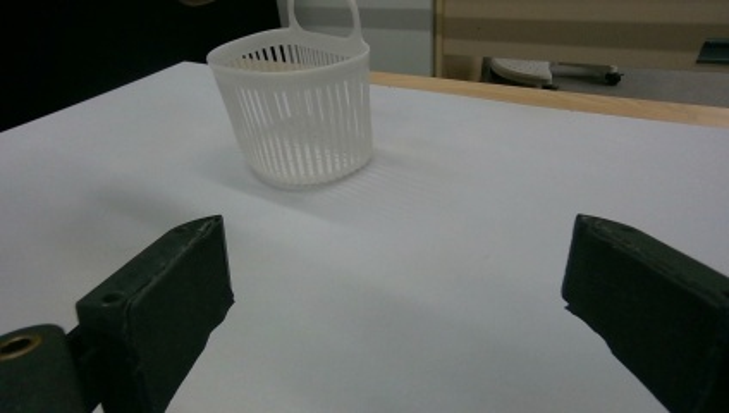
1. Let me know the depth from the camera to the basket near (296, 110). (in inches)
approx. 10.2 in
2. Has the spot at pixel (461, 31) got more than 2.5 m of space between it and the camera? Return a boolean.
false
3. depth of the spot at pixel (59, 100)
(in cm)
approx. 68.9 cm
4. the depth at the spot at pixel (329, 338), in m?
approx. 0.192 m
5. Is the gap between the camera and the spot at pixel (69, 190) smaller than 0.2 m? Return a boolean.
false
